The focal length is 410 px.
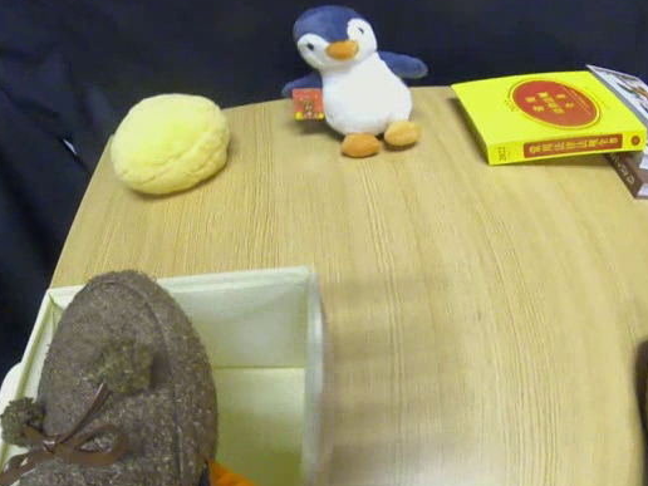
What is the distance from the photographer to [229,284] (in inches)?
9.37

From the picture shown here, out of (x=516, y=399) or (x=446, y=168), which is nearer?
(x=516, y=399)

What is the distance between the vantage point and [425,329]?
380mm

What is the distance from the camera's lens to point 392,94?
502 millimetres

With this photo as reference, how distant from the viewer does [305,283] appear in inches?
9.17

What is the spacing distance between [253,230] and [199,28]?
1.566 feet

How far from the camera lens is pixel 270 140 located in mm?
591

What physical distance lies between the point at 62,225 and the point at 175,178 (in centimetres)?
61.5

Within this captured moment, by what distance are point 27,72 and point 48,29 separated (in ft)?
0.434

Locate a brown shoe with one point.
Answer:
(122, 396)

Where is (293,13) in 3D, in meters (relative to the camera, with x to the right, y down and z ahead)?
(-0.012, -0.450, 0.605)

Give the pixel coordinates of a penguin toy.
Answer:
(354, 82)

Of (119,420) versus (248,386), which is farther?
(248,386)

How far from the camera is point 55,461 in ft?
0.297

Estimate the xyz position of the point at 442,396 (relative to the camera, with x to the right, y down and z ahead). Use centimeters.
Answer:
(11.4, 14.6, 33.5)

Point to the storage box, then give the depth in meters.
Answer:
(293,333), 0.289 meters

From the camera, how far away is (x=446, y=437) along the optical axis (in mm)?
309

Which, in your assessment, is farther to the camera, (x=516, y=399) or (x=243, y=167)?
(x=243, y=167)

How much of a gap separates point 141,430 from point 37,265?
0.956 metres

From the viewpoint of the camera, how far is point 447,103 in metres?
0.614
